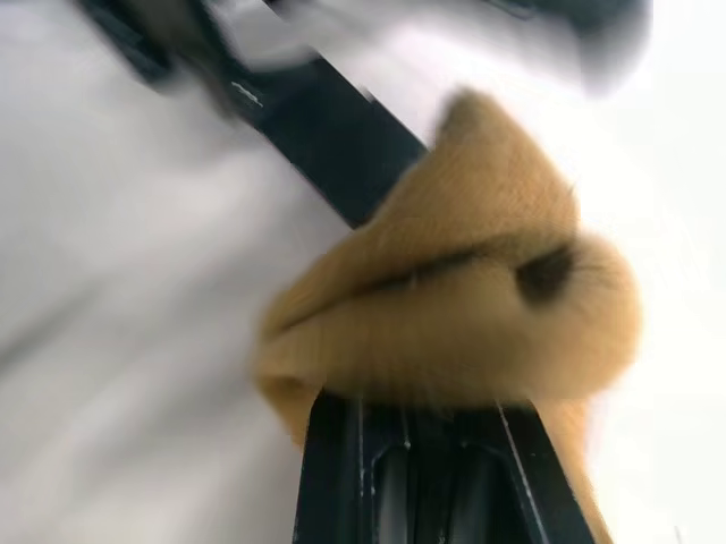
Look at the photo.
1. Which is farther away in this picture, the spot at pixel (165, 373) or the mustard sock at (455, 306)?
the spot at pixel (165, 373)
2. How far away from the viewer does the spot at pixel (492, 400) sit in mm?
61 mm
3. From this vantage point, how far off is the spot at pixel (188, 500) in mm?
114 mm
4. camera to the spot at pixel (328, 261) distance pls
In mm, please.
71 mm
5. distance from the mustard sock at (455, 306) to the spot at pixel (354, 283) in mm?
15 mm
